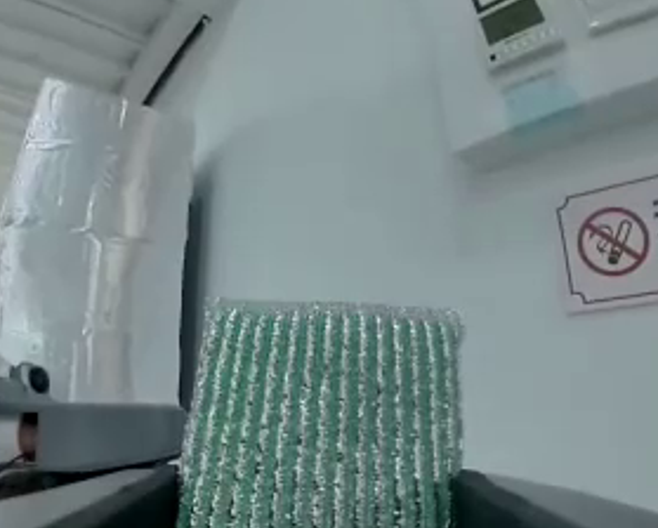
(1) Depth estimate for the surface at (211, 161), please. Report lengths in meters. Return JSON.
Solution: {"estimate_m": 0.873}
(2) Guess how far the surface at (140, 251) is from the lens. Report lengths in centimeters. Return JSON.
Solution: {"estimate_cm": 64.3}
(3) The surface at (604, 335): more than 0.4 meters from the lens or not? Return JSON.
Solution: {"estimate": false}
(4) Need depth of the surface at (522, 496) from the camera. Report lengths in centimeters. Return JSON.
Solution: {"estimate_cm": 6.1}
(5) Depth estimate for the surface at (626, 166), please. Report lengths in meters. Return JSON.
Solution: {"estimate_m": 0.285}
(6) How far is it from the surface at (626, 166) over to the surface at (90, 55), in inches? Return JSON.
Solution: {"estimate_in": 84.4}
